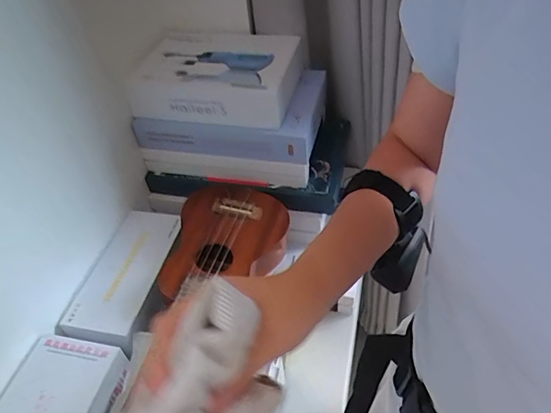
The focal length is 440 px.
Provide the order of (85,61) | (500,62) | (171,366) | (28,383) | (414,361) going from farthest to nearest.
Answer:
(85,61), (28,383), (414,361), (500,62), (171,366)

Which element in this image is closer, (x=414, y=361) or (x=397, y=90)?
(x=414, y=361)

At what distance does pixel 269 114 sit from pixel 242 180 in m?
0.128

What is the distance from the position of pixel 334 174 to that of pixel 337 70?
0.212 metres

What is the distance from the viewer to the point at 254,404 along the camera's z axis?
0.233 metres

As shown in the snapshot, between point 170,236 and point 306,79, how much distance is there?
1.202 feet

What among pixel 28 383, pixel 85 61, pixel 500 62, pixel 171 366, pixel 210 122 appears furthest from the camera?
pixel 210 122

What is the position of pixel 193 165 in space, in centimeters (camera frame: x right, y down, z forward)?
(-14.5, -7.3, 77.7)

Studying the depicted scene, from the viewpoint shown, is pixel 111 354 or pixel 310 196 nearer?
pixel 111 354

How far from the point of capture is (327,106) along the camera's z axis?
870 mm

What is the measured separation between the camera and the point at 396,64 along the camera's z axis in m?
0.726

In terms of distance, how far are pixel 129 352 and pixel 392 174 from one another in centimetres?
44.0

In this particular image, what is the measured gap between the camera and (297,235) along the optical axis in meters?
0.790

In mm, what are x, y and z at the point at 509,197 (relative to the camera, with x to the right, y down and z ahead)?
(118, -5, 222)

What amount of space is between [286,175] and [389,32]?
280 millimetres

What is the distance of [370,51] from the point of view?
74.7 centimetres

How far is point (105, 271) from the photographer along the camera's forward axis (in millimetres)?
682

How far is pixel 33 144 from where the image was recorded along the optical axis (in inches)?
24.76

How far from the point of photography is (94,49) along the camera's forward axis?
0.645 meters

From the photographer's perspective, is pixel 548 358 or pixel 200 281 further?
pixel 200 281

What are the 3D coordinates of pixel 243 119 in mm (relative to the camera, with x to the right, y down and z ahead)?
(-50, -138, 698)

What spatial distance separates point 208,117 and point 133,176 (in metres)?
0.263

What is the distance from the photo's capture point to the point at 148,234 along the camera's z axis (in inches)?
28.74
